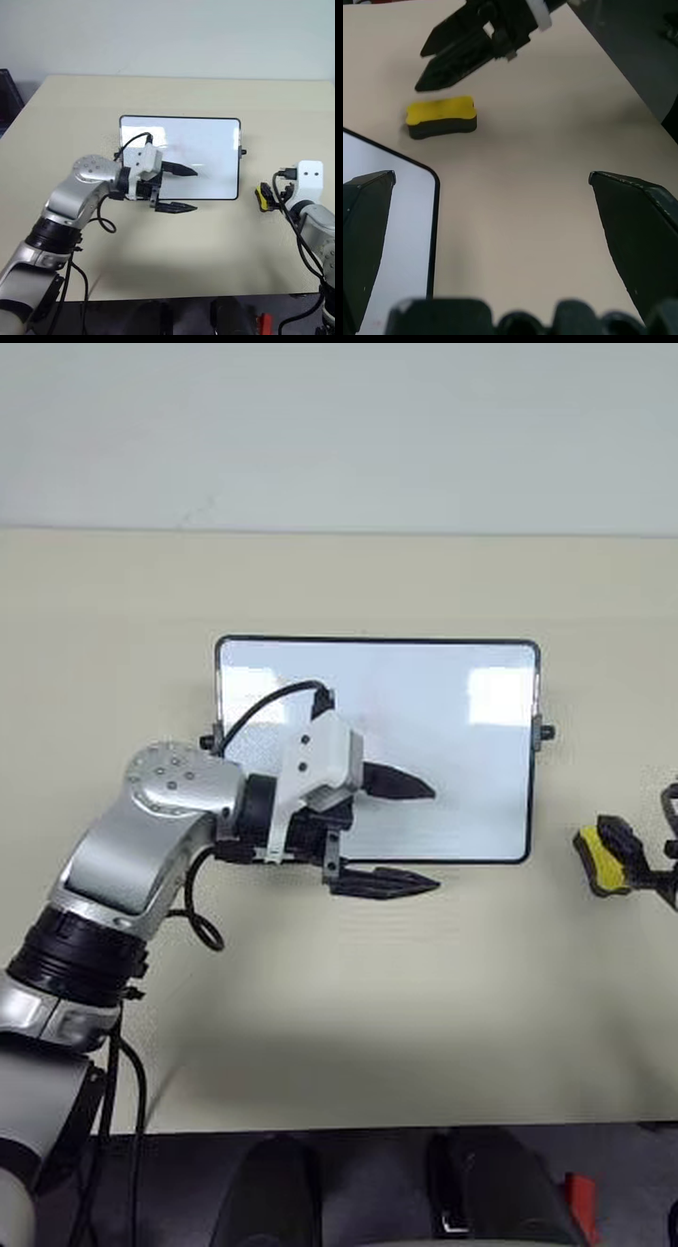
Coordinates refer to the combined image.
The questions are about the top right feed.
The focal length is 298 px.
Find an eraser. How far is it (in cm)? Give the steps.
Position in the image: (441, 117)
Edge pixels: (405, 122), (475, 112)
Apparent span = √((475 − 405)² + (122 − 112)²) = 71 px
Physical span ≈ 6.7 cm
Distance from the camera = focal length × physical span ÷ apparent span = 298 × 6.7 ÷ 71 = 28.1 cm
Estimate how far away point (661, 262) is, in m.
0.07
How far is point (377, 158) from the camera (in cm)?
23.1
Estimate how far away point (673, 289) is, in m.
0.06
